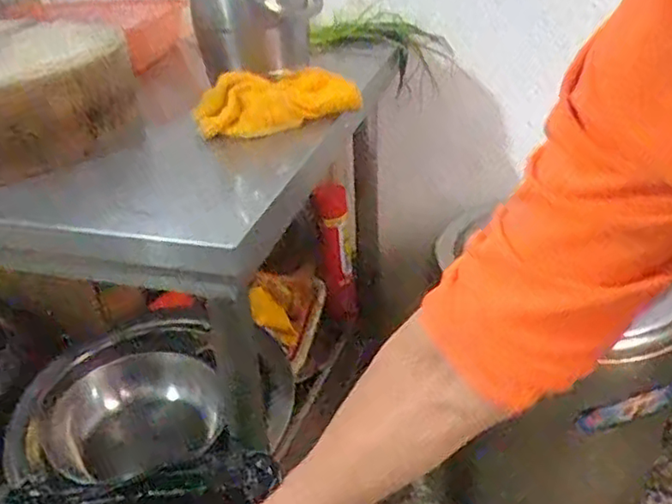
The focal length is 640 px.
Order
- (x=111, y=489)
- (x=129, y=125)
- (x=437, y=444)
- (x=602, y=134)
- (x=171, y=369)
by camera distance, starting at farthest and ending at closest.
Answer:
(x=171, y=369) > (x=129, y=125) > (x=111, y=489) > (x=437, y=444) > (x=602, y=134)

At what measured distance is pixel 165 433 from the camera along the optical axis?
1073mm

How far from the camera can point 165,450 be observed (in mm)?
1065

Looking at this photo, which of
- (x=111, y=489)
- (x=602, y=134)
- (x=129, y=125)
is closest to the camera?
(x=602, y=134)

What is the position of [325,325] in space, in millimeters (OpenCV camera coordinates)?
(-21, 146, 1283)

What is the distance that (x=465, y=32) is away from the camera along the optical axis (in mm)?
1219

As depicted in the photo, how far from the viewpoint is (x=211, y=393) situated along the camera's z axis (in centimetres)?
112.8

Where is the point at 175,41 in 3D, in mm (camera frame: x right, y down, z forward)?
(-285, -373, 1142)

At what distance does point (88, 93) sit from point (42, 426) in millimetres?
555

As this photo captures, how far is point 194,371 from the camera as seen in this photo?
1129 mm

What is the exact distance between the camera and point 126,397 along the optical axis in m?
1.089

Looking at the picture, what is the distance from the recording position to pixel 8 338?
4.416 feet

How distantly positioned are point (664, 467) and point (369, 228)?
29.59 inches

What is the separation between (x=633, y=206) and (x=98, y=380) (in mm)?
996

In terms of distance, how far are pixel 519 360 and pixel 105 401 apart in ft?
2.985

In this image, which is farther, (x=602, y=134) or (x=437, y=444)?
(x=437, y=444)

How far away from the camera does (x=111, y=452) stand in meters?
1.030

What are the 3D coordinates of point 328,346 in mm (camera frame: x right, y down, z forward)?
(-15, 190, 1293)

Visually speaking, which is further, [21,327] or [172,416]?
[21,327]

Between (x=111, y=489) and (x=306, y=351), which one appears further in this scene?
(x=306, y=351)

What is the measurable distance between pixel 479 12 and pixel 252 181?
616 millimetres

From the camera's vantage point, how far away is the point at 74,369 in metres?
1.076

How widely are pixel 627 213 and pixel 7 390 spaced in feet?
3.694
